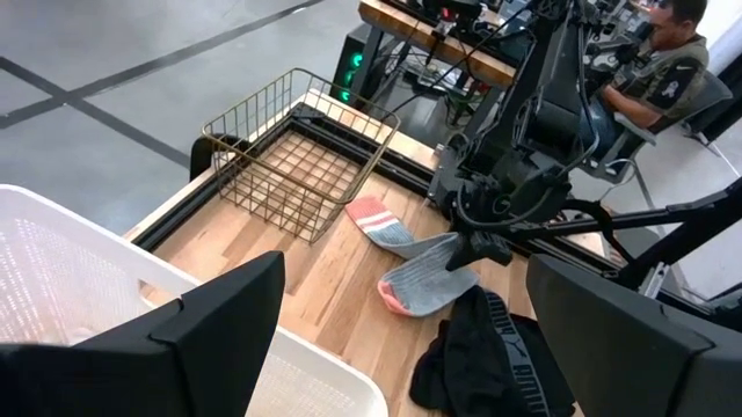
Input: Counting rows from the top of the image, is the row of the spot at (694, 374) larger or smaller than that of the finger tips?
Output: larger
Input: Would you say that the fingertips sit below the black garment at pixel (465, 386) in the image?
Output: no
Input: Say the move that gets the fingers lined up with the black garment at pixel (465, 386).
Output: right 10.3 cm, then down 30.5 cm
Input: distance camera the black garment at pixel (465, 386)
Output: about 46.2 cm
